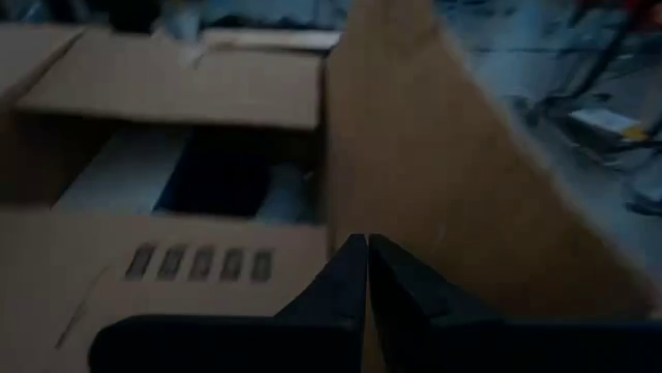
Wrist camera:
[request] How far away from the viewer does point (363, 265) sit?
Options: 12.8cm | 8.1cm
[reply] 8.1cm
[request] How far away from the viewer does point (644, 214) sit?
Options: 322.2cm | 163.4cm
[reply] 163.4cm
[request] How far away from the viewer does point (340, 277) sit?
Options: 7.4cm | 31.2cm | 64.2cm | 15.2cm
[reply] 7.4cm
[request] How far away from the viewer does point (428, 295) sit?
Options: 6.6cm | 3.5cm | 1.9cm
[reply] 6.6cm
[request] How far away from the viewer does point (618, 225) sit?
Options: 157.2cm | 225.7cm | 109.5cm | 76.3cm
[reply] 157.2cm
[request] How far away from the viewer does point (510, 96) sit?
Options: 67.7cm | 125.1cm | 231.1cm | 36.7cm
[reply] 231.1cm
